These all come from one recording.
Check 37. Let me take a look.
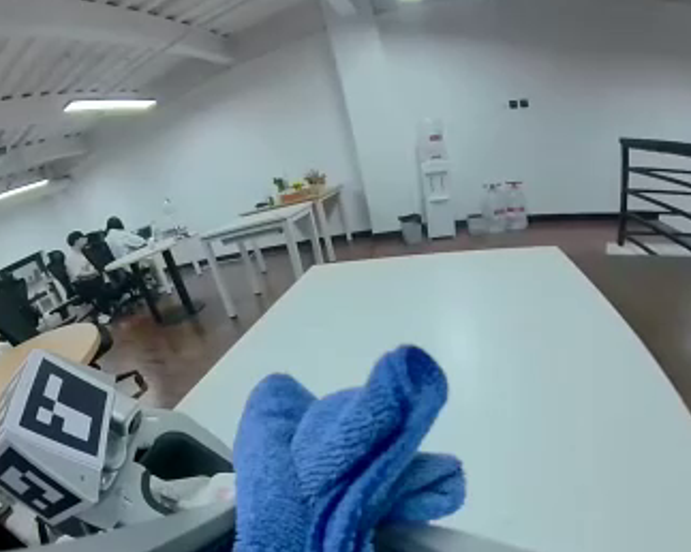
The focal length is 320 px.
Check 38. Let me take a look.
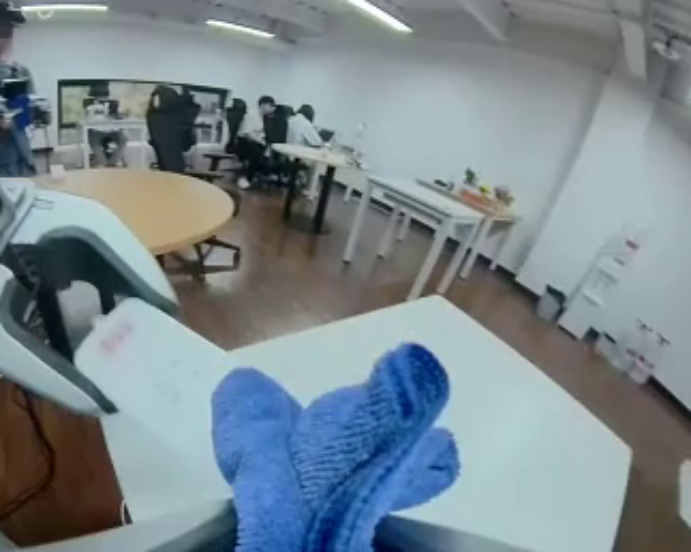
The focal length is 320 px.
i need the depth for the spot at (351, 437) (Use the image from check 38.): The camera sees the spot at (351, 437) at a depth of 0.08 metres.
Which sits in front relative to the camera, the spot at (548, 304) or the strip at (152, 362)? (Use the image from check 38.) For the spot at (548, 304) versus the strip at (152, 362), closer to the camera is the strip at (152, 362).
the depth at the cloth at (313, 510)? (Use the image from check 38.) Relative to the camera, the cloth at (313, 510) sits at a depth of 0.07 metres.
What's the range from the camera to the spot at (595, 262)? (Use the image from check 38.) The spot at (595, 262) has a depth from the camera of 2.95 metres.
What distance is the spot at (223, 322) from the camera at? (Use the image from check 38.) In camera coordinates, the spot at (223, 322) has a depth of 1.76 metres.
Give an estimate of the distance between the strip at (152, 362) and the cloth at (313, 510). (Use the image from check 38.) Measured point to point, the strip at (152, 362) and the cloth at (313, 510) are 0.12 metres apart.
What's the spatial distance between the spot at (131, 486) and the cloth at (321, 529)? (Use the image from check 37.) The estimated distance from the cloth at (321, 529) to the spot at (131, 486) is 0.18 metres.
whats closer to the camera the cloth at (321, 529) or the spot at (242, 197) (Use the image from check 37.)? Between the cloth at (321, 529) and the spot at (242, 197), the lens is nearest to the cloth at (321, 529).
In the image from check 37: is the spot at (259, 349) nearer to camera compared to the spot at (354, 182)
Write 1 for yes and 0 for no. 1
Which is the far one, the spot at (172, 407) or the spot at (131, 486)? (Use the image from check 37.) Of the spot at (172, 407) and the spot at (131, 486), the one sitting further away is the spot at (172, 407).
